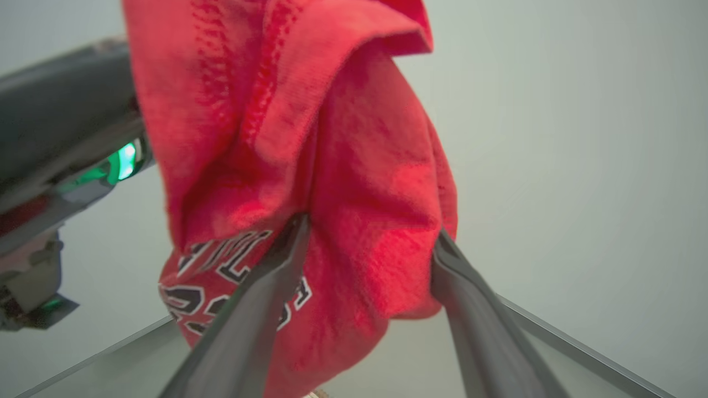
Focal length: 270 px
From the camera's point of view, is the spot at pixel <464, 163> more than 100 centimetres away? No
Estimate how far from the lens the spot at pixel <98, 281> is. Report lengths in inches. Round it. 20 inches
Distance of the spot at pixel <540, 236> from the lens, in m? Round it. 0.53 metres
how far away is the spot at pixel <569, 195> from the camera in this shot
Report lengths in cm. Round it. 47 centimetres
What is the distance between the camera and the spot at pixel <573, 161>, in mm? 446 millimetres
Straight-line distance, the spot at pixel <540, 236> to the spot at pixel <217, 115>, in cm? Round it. 62 centimetres
